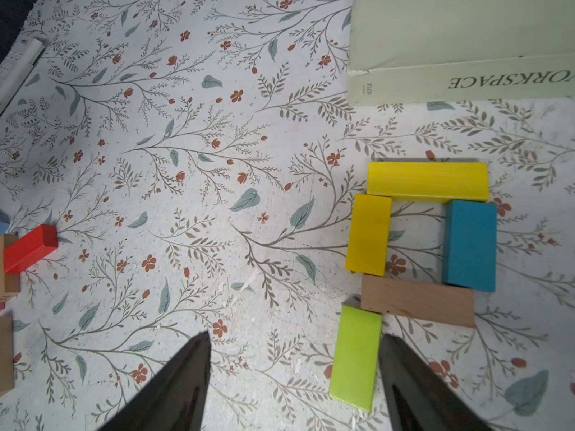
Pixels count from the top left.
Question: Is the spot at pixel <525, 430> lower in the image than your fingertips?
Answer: yes

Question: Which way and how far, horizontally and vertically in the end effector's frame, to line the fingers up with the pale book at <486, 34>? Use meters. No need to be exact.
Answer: right by 0.15 meters; up by 0.12 meters

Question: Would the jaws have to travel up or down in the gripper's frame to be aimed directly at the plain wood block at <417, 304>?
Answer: down

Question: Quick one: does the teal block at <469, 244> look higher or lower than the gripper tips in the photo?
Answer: higher

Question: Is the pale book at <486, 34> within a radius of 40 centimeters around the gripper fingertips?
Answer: yes

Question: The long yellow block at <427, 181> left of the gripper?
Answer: no

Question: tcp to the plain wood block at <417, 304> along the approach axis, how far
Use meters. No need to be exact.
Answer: ~0.07 meters

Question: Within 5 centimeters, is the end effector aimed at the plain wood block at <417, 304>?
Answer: no

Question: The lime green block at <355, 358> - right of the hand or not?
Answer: yes

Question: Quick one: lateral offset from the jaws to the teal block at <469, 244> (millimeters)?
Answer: right by 126 millimeters

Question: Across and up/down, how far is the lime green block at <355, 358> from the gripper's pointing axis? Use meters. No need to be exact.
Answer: right by 0.04 meters; down by 0.08 meters

